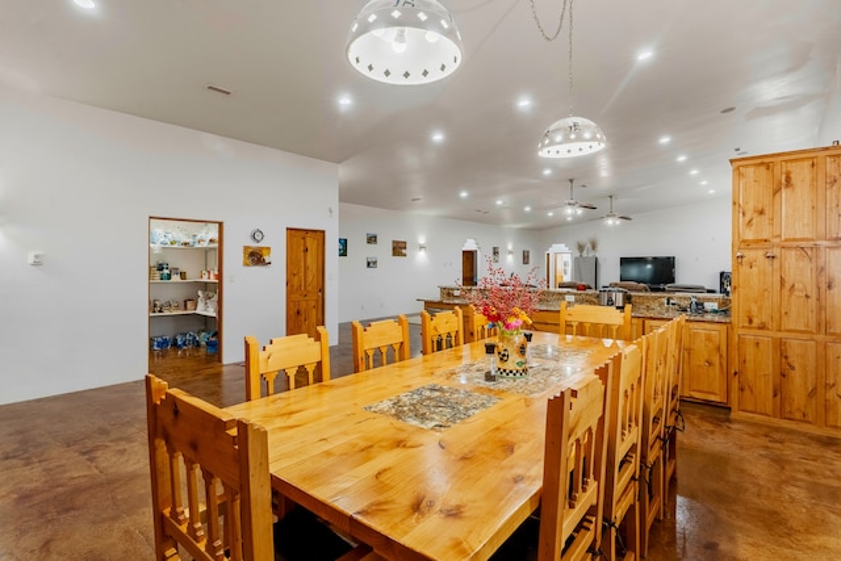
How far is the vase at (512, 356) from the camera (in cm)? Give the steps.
Edge pixels: (512, 331), (512, 377)
True span ~ 23.1 cm
Span in the image = 377 - 331 = 46 px
Focal length ~ 410 px
Distance from the camera = focal length * true span / span in the image = 410 * 23.1 / 46 = 205.9 cm
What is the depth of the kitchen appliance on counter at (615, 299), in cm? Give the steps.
Edge pixels: (598, 293), (629, 299)
True span ~ 35.8 cm
Span in the image = sqrt((629 - 598)**2 + (299 - 293)**2) = 32 px
Distance from the camera = focal length * true span / span in the image = 410 * 35.8 / 32 = 458.7 cm
